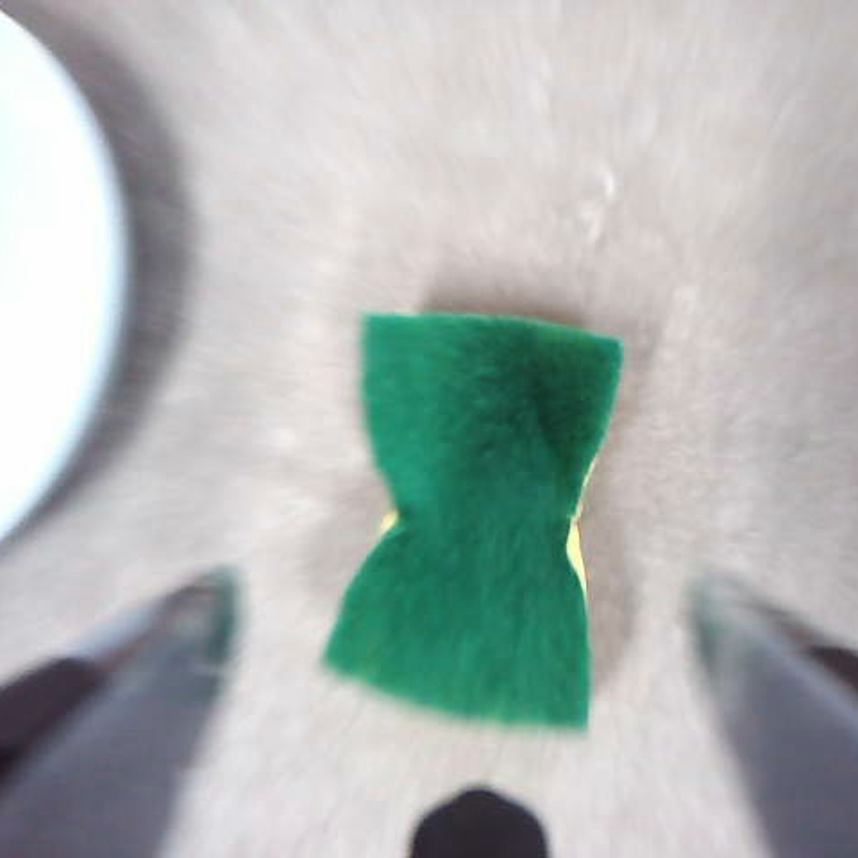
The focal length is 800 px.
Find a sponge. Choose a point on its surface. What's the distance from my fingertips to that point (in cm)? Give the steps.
Where the fingertips would meet: at (465, 581), depth ≈ 13.4 cm
Sponge: at (479, 510), depth ≈ 20.1 cm
Ahead = object depth - fingertip depth = 20.1 - 13.4 = 6.7 cm
Right of the fingertips ≈ 0.3 cm
Down from the fingertips ≈ -0.5 cm
Distance = √(ahead² + right² + down²) = √(6.7² + 0.3² + (-0.5)²) = 6.7 cm
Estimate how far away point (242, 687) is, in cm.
23.8
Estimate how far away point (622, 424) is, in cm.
22.7
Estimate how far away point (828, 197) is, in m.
0.223
